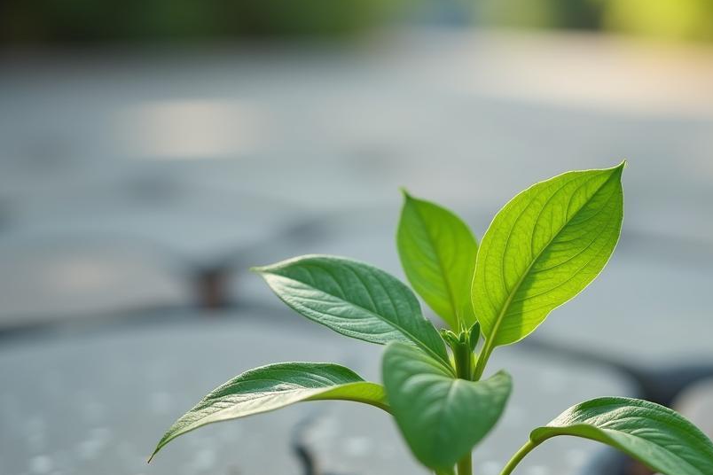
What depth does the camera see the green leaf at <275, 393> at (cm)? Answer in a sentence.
From the lens, the green leaf at <275, 393> is about 35.5 cm away.
